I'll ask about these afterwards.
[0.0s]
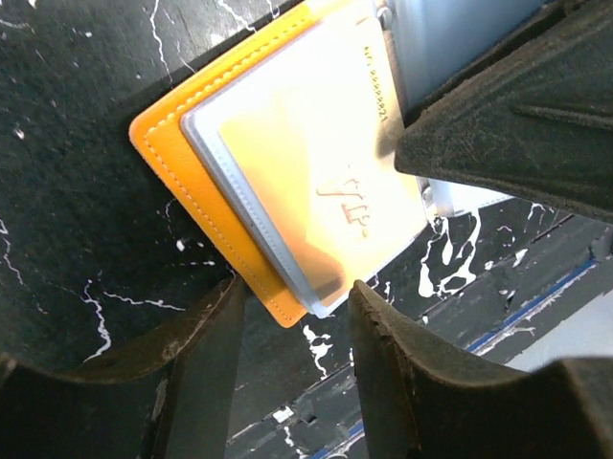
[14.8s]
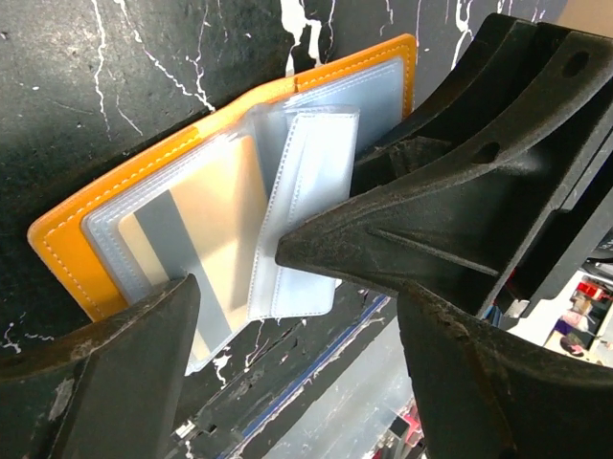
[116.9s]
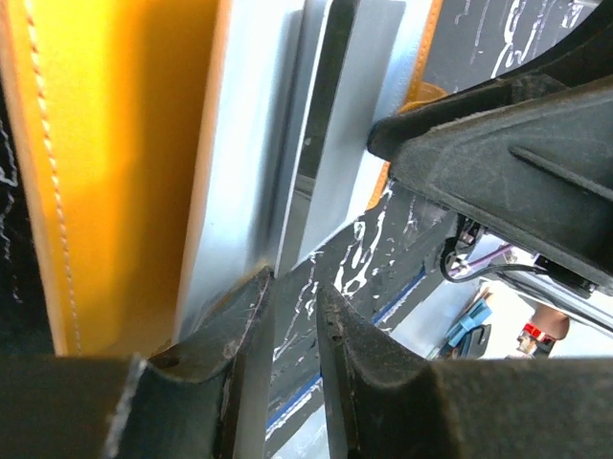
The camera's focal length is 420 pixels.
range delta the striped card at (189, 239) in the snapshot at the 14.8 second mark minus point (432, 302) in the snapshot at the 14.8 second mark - 1 inch
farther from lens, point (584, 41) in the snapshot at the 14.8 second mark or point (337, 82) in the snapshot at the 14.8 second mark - point (337, 82) in the snapshot at the 14.8 second mark
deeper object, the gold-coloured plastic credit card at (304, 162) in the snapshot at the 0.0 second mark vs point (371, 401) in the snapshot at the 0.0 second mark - the gold-coloured plastic credit card at (304, 162) in the snapshot at the 0.0 second mark
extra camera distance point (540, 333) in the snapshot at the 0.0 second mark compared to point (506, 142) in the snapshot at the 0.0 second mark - 8 inches
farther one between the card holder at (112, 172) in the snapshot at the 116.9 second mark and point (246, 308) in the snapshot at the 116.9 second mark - point (246, 308) in the snapshot at the 116.9 second mark
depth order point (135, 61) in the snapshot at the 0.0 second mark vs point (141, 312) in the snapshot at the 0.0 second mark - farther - point (141, 312) in the snapshot at the 0.0 second mark
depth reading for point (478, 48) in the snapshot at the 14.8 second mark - 6 inches
